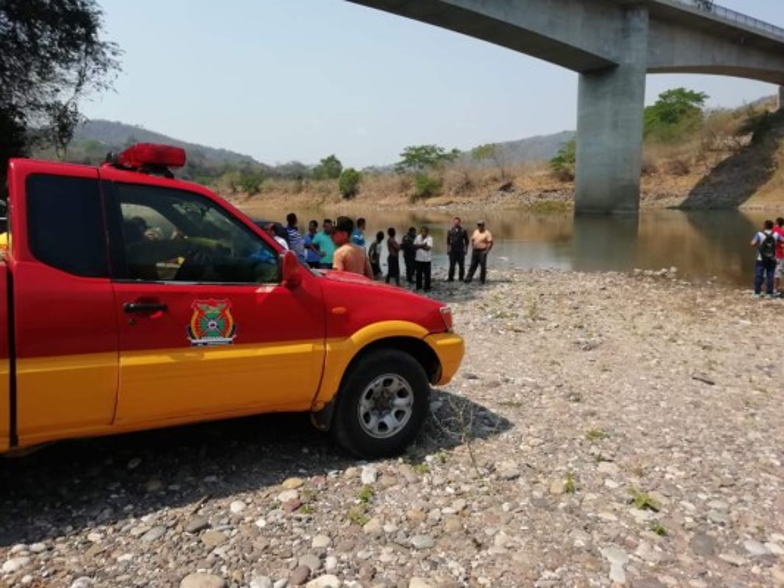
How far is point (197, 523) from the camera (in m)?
3.754
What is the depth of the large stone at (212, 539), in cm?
362.7
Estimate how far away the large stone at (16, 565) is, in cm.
328.1
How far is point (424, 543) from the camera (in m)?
3.672
